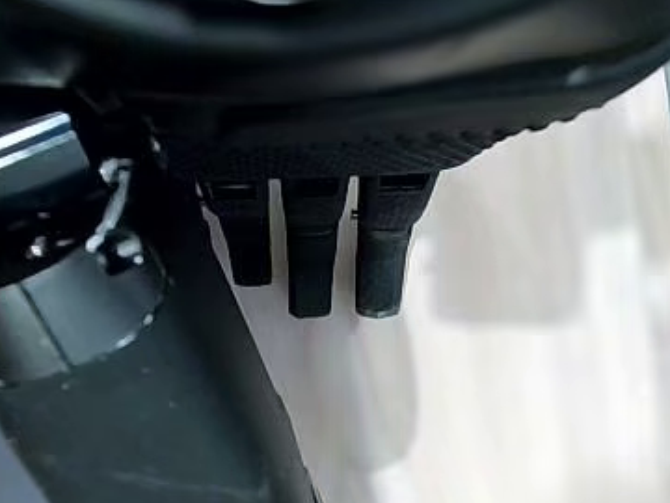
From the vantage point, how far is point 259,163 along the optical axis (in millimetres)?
72

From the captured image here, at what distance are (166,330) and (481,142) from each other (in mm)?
44

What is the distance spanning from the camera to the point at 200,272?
0.065 metres

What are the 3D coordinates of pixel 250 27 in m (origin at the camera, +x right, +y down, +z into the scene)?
(-0.008, -0.019, 0.051)

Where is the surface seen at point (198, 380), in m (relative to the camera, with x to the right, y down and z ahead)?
(-0.015, 0.015, 0.060)

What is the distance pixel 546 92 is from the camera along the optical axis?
2.50 inches

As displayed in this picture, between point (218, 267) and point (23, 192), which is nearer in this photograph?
point (23, 192)

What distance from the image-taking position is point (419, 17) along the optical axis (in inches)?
2.12

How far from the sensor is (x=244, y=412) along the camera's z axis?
6.8 cm

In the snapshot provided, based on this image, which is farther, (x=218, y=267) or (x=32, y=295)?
(x=218, y=267)

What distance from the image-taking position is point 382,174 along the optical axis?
7.9 centimetres

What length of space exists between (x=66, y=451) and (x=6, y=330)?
0.052ft

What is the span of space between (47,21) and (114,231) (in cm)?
1.8

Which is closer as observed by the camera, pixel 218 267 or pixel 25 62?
pixel 25 62

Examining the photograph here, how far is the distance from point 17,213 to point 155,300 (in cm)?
1.6

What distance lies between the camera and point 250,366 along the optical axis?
71 millimetres

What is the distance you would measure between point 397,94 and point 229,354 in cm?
3.4

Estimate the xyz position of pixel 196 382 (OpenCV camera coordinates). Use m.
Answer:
(-0.016, 0.015, 0.060)

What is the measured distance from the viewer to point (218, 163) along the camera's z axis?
0.070 m

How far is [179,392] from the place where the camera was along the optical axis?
5.9cm
